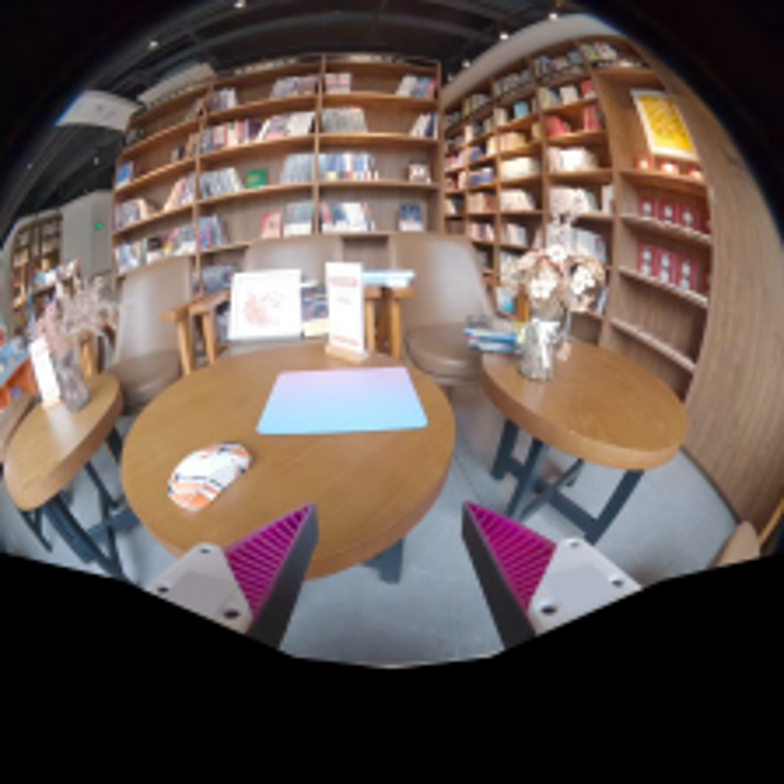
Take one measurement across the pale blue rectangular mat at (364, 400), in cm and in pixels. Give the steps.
Physical span ≈ 26.3 cm
Endpoints: (267, 400), (418, 400)
Span in the image = 418 - 267 = 151 px
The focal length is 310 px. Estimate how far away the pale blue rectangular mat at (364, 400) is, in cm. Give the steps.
Distance = focal length * physical span / span in the image = 310 * 26.3 / 151 = 54.0 cm
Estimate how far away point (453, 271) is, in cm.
128.5
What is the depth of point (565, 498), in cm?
81.6
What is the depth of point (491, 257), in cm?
329.7
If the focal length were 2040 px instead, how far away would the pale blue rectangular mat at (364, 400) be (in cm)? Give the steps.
Distance = focal length * physical span / span in the image = 2040 * 26.3 / 151 = 355.3 cm
